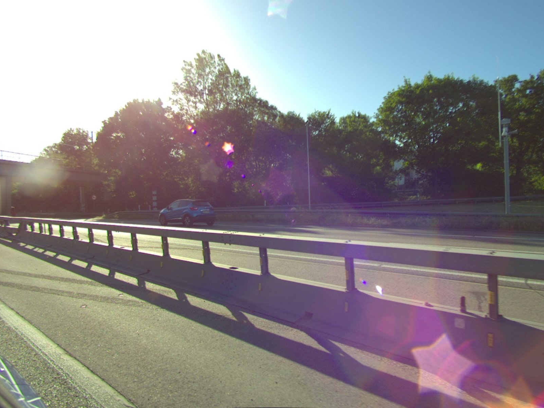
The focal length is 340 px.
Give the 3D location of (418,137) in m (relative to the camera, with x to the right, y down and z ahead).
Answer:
(17.66, -7.80, 40.68)

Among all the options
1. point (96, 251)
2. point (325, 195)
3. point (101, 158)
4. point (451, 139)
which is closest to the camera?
point (96, 251)

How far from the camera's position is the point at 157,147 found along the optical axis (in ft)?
155

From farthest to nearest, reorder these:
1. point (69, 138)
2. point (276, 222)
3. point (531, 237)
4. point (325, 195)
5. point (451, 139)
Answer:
point (69, 138), point (325, 195), point (451, 139), point (276, 222), point (531, 237)

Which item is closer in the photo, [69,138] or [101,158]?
[101,158]

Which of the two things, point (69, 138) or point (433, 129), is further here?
point (69, 138)

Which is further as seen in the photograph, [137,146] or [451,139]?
[137,146]

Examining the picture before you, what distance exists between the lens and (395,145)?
43617mm

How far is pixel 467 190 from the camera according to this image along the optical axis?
154ft

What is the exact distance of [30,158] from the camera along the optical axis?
42.4 m

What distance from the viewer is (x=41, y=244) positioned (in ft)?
40.4

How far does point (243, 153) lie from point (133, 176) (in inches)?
605

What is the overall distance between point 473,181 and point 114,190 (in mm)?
52826

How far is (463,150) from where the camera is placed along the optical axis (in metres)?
46.6

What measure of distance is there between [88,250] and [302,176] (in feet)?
121

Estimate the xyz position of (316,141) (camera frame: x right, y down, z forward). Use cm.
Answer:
(593, -811, 4501)

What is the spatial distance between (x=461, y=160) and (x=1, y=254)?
168 feet

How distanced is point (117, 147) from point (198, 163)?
11928mm

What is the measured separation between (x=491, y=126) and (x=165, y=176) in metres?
43.0

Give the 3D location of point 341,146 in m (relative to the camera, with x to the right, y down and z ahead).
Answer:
(8.96, -7.17, 43.51)

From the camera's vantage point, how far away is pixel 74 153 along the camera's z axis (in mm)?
73220

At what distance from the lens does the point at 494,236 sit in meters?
11.6

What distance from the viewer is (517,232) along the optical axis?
41.4ft
